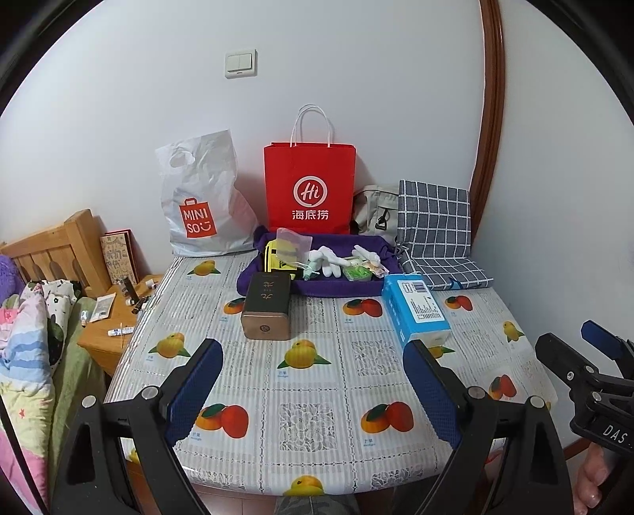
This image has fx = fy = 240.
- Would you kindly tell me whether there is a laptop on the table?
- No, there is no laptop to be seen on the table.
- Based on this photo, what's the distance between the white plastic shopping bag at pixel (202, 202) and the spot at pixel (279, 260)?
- 22.5 cm
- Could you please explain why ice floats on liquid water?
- Ice floats because water expands as it freezes, making ice less dense than liquid water.
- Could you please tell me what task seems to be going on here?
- Someone seems to be using a pair of grippers to handle or tidy the items on a table.
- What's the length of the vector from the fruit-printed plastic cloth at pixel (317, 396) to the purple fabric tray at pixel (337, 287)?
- 23.3 cm
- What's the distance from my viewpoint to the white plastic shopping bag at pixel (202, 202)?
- 49.7 cm
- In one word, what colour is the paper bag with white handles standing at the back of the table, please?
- Red
